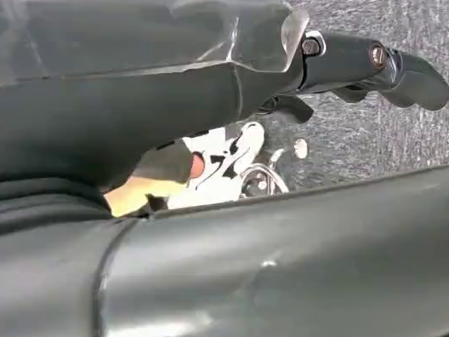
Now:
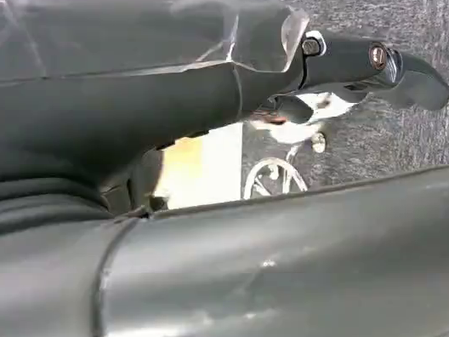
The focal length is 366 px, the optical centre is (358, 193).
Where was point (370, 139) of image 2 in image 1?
[350, 139]
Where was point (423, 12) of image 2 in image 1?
[389, 12]
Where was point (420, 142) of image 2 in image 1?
[398, 137]
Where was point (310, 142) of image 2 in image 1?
[293, 148]
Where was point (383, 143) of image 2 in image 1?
[363, 142]
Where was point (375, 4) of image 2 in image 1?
[343, 10]
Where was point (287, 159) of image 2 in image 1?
[271, 167]
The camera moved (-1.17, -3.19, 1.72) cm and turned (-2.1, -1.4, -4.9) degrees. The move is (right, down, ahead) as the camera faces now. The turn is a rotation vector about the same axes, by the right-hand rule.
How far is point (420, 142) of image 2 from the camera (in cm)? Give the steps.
In image 1: (398, 137)
Lens distortion: small
Corrected for the turn = (398, 137) rotated by (2.1, 1.4, 4.9) degrees = (413, 127)
Parallax in y = 127 - 142 = -15 px
Pixels from centre = 127 - 193 = -66 px
Depth = (focal length * move down - pixels from centre * move ahead) / parallax = (366 * (-3.19) - (-66) * 1.72) / (-15) = (-1167.54 - (-113.52)) / (-15) = -1054.02 / (-15) = 70.3 cm
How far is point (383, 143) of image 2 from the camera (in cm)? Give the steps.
In image 1: (363, 142)
Lens distortion: small
Corrected for the turn = (363, 142) rotated by (2.1, 1.4, 4.9) degrees = (377, 129)
Parallax in y = 129 - 143 = -14 px
Pixels from centre = 129 - 193 = -64 px
Depth = (focal length * move down - pixels from centre * move ahead) / parallax = (366 * (-3.19) - (-64) * 1.72) / (-14) = (-1167.54 - (-110.08)) / (-14) = -1057.46 / (-14) = 75.5 cm
